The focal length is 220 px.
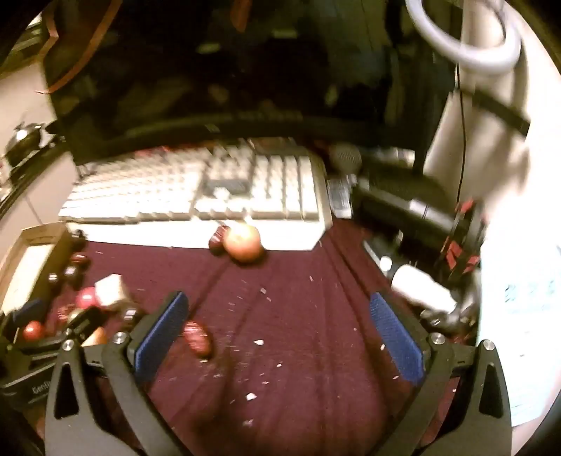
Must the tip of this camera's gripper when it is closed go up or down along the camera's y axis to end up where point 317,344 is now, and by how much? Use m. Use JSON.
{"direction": "down", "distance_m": 0.048}

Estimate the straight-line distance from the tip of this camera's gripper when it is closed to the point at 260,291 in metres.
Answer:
0.055

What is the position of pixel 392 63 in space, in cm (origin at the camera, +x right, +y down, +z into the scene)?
(13.6, -20.0, 17.1)

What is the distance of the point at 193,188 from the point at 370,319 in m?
0.237

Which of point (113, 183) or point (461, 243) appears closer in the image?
point (461, 243)

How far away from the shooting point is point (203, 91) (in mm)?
236

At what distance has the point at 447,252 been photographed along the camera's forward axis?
5.66 inches

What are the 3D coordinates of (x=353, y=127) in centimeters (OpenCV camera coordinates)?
(10.9, -15.1, 27.4)

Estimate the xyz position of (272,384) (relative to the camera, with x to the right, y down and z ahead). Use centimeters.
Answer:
(-0.4, 10.6, 12.2)

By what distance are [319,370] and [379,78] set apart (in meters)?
0.325

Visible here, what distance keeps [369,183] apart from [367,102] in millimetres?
133

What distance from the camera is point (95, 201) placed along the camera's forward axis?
23.8 centimetres

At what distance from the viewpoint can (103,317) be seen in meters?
0.145

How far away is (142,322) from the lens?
0.072 m

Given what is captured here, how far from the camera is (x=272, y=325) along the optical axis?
15.7 cm

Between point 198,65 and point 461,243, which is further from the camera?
point 198,65

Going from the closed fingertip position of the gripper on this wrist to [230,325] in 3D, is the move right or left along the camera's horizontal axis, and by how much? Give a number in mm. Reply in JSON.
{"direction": "left", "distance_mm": 39}

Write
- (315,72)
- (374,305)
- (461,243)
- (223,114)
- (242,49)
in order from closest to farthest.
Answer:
(374,305) → (461,243) → (242,49) → (315,72) → (223,114)

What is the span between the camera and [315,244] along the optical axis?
0.218m

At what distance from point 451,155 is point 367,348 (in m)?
0.272

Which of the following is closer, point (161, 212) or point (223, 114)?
point (161, 212)

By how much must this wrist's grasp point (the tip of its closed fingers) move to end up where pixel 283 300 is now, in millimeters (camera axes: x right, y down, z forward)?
(3, 21, 44)

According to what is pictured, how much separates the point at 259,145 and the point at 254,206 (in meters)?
0.126

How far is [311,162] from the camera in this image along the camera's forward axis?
28.2 centimetres

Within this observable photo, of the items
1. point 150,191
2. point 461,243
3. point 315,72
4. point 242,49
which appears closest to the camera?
point 461,243

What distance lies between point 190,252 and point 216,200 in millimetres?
66

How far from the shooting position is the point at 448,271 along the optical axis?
0.461ft
